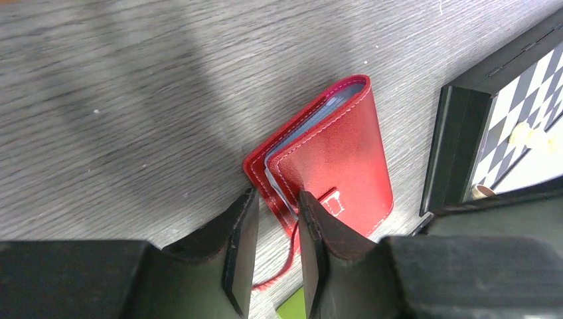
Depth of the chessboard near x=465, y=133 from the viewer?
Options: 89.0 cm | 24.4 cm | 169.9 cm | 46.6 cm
24.4 cm
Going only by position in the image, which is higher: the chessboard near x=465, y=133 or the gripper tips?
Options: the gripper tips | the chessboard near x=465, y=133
the chessboard near x=465, y=133
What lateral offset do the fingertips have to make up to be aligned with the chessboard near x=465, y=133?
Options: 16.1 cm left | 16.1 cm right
16.1 cm right
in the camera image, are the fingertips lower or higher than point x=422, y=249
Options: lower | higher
higher
